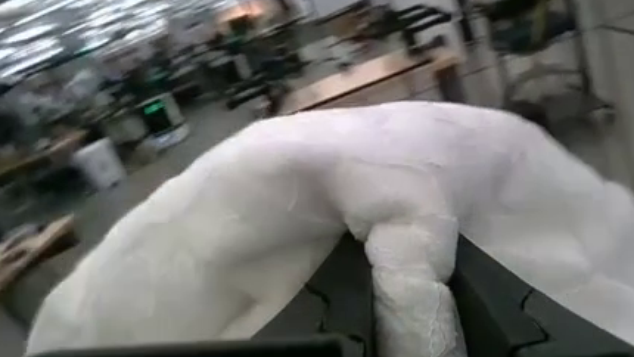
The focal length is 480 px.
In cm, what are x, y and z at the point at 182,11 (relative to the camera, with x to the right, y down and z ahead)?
(-137.8, -172.7, 499.2)

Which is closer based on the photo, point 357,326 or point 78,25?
point 357,326

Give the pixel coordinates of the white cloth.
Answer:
[410, 279]

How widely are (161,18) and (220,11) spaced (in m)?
0.610

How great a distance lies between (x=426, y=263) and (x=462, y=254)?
0.013 m

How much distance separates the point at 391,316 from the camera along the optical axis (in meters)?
0.075

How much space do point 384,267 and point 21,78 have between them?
5828 millimetres

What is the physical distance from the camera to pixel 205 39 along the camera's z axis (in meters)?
5.045

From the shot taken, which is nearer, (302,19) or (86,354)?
(86,354)

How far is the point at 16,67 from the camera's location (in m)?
4.978

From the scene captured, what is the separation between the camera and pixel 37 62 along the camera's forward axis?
5007 millimetres

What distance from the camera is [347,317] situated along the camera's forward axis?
0.216 ft

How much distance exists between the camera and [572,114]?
9.322ft

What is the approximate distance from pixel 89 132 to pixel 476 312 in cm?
564.7

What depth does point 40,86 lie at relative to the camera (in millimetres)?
5039

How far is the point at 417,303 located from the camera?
0.074 metres

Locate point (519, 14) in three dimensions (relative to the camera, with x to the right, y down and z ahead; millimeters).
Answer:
(1170, -949, 2623)

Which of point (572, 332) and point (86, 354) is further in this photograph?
point (572, 332)
